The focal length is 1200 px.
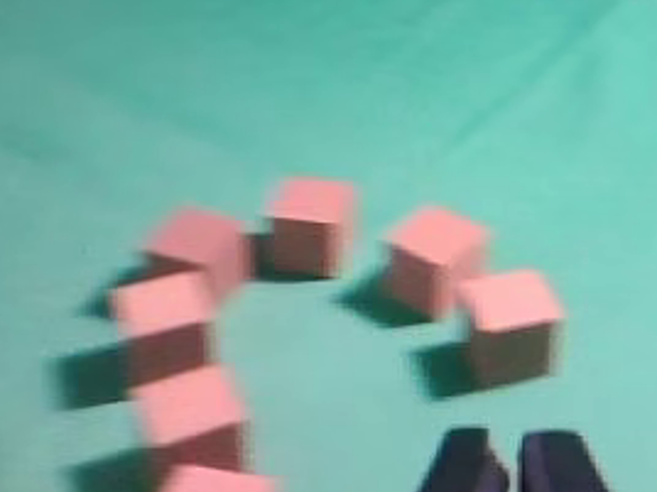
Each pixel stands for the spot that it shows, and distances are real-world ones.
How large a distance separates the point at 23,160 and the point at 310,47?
0.583 feet

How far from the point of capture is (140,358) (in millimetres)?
451

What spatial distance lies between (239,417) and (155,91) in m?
0.284

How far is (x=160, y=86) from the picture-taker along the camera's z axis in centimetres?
64.9

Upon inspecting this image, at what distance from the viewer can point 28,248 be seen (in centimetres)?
53.2

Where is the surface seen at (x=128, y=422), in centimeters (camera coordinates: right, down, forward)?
(-6.8, 6.1, 44.4)

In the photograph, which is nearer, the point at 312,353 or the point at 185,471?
the point at 185,471

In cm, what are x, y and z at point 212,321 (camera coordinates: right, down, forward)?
(-4.1, 2.7, 45.0)

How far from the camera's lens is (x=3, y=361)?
0.474 m

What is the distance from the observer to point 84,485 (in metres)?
0.421

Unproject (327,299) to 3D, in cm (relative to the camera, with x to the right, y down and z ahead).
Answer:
(0.0, 2.2, 49.2)

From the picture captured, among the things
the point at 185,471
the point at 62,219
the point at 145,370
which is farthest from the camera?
the point at 62,219

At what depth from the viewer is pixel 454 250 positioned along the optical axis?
473mm

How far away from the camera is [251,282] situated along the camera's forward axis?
1.657 feet

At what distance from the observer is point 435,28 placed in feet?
2.318

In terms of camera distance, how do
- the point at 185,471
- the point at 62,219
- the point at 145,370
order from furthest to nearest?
the point at 62,219 > the point at 145,370 > the point at 185,471

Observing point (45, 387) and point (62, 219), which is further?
point (62, 219)

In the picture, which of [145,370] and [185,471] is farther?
[145,370]

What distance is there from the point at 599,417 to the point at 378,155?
0.673ft

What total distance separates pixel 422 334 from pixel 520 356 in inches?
1.76

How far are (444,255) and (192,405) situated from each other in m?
0.118

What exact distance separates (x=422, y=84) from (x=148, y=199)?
17.2cm

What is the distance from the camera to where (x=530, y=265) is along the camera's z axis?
1.674ft
